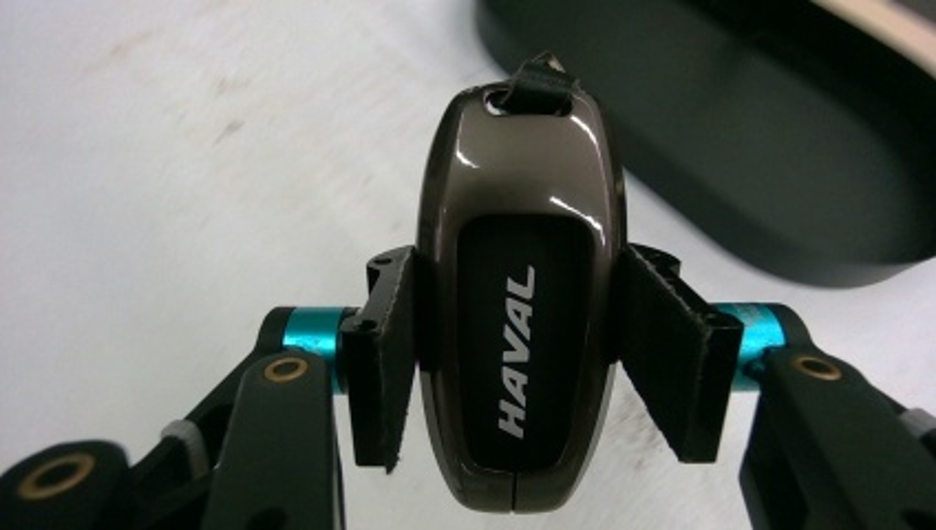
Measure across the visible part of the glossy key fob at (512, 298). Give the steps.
Actual size ≈ 3.7 cm
Edges: (420, 298), (608, 298)
Apparent size = 608 − 420 = 188 px
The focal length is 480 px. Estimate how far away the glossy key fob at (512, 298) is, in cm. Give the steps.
Depth = focal length × actual size ÷ apparent size = 480 × 3.7 ÷ 188 = 9.4 cm
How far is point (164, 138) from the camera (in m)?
0.258
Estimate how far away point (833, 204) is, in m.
0.253
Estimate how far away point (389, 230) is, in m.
0.238
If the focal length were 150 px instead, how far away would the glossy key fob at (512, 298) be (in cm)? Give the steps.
Depth = focal length × actual size ÷ apparent size = 150 × 3.7 ÷ 188 = 3.0 cm
